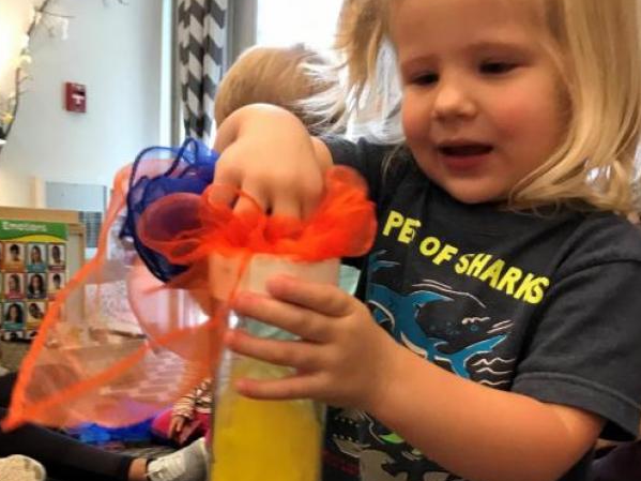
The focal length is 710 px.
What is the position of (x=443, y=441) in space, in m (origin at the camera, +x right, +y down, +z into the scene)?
(0.06, 0.10, 0.35)

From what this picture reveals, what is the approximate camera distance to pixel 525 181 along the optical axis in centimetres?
50

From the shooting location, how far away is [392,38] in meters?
0.53

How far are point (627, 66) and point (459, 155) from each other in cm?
13

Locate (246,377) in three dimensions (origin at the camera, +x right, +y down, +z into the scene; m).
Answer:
(-0.03, 0.06, 0.31)

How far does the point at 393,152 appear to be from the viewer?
0.60m

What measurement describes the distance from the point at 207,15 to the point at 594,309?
301 centimetres

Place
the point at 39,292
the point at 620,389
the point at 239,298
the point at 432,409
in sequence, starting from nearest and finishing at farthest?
1. the point at 239,298
2. the point at 432,409
3. the point at 620,389
4. the point at 39,292

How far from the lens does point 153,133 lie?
3.34m

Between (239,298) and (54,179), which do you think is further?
(54,179)

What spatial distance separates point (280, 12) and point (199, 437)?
84.6 inches

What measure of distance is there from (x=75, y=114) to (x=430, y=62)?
111 inches

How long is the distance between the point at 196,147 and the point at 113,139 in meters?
2.94

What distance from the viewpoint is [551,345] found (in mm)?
420

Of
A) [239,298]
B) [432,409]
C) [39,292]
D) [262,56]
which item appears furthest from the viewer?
[39,292]

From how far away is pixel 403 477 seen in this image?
1.67ft

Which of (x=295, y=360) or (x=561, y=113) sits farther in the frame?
(x=561, y=113)

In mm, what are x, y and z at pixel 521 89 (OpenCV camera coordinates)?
(135, -101, 477)

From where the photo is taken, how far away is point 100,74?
309cm

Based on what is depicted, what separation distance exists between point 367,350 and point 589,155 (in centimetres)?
25

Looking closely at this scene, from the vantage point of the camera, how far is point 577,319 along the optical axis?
0.42m

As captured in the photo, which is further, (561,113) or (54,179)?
(54,179)

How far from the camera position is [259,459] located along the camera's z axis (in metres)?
0.31
